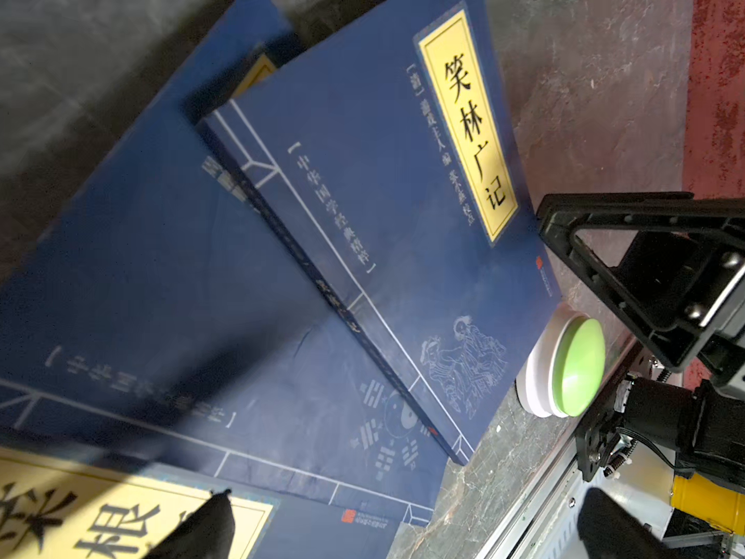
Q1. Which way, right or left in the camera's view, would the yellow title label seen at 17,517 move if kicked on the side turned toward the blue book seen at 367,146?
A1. left

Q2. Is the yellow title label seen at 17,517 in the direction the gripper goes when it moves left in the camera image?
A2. yes

